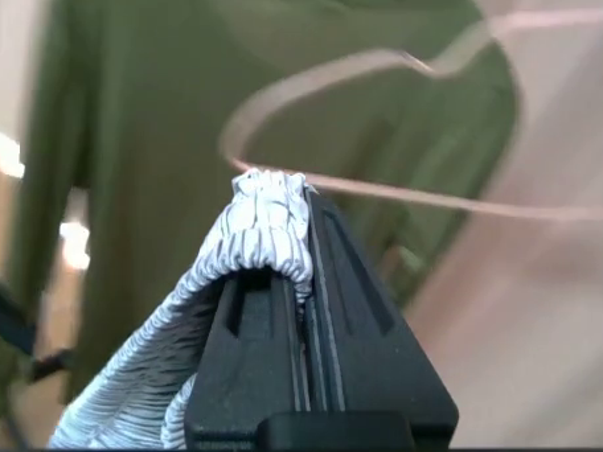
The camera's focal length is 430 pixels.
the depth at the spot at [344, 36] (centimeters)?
Around 59.8 cm.

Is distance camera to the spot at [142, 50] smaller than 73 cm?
yes

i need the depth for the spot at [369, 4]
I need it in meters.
That's 0.572 m.

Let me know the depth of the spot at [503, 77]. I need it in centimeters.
Approximately 52.3 cm.

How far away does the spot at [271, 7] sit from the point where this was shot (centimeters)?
It's about 65.0 cm away.

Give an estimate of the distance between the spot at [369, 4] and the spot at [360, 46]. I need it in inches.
The distance is about 2.1 in.

